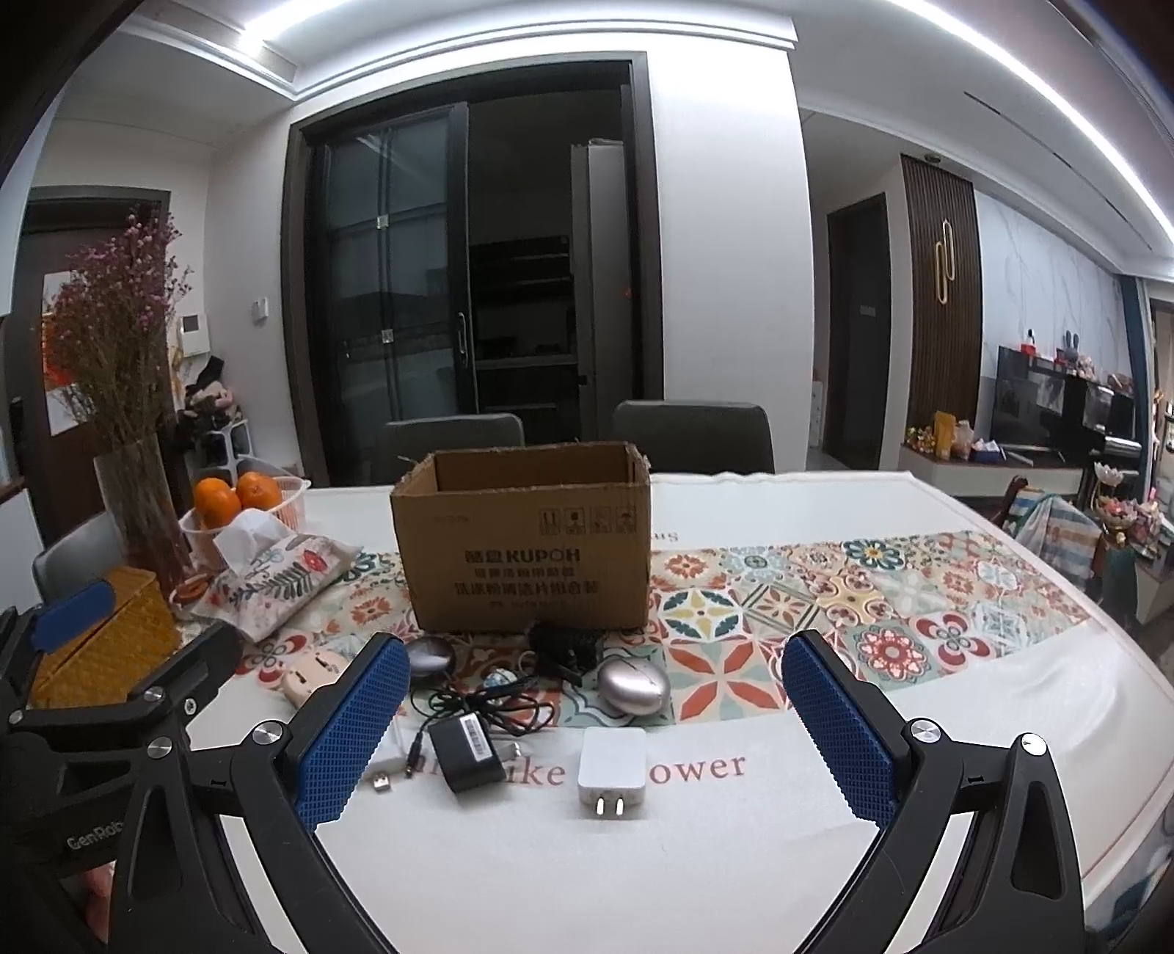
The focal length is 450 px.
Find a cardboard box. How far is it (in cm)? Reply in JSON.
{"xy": [511, 538], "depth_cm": 38.3}
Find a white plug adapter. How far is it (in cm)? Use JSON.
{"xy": [613, 763], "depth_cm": 26.1}
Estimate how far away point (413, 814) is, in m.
0.237
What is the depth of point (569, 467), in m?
0.500
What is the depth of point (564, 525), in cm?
37.9
